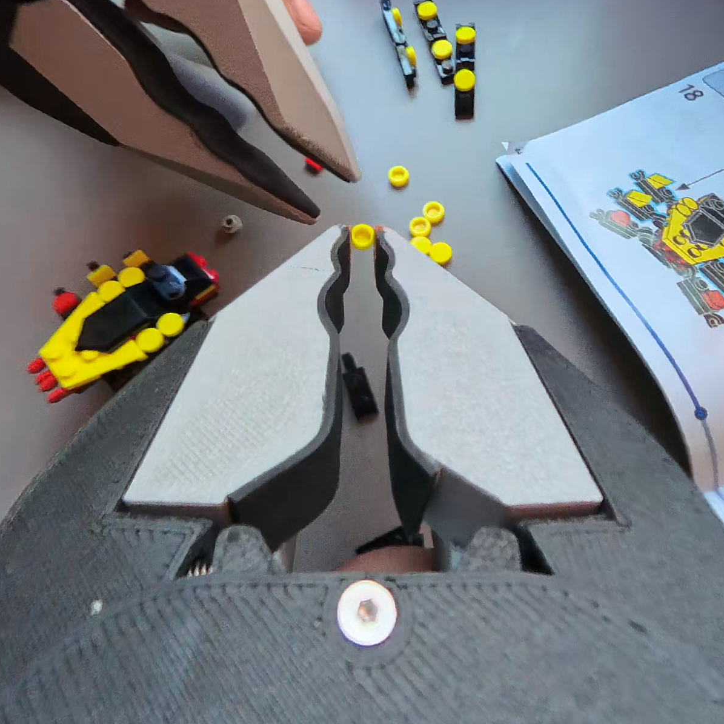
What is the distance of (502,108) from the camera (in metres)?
0.182

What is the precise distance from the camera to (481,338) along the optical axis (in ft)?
0.304

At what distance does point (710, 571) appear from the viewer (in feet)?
0.205

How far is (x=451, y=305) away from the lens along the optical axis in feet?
0.331

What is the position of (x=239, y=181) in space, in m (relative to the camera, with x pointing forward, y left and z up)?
(0.135, 0.036, 0.054)

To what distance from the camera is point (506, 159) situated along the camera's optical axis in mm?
176

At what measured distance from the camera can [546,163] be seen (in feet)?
0.543

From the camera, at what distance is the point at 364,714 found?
49mm

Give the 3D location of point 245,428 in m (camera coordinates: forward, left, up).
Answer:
(0.077, 0.018, -0.009)

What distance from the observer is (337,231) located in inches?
4.87

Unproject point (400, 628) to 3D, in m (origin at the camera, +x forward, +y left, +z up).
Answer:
(0.055, -0.004, -0.026)

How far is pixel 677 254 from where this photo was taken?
0.144m
